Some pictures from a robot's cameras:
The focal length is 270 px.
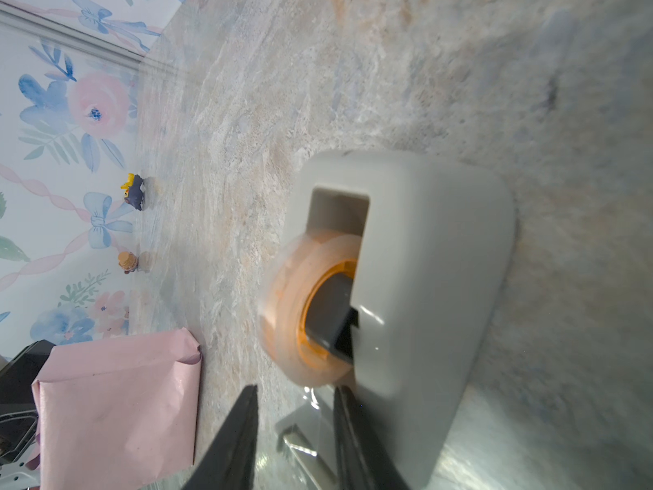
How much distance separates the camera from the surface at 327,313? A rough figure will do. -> It's about 8 cm away.
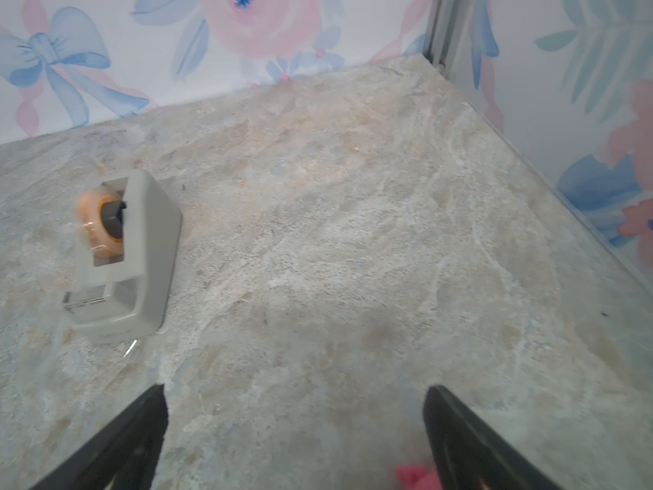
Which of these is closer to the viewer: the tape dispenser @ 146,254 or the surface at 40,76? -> Looks like the tape dispenser @ 146,254.
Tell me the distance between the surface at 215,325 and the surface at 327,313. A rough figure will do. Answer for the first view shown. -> Best guess: 23 cm.
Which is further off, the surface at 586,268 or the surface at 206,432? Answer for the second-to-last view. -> The surface at 206,432 is further.
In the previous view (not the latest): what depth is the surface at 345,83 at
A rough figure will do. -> 14 cm from the camera.
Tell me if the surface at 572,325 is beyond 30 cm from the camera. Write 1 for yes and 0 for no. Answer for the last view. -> 0
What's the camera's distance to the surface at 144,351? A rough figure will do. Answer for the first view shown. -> Maybe 27 cm.
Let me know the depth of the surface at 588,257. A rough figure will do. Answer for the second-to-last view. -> Around 8 cm.
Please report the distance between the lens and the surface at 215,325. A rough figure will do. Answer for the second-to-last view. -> Around 27 cm.
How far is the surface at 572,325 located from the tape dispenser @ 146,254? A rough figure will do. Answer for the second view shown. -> Around 28 cm.
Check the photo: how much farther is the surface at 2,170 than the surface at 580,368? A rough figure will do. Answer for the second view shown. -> That's about 13 cm.
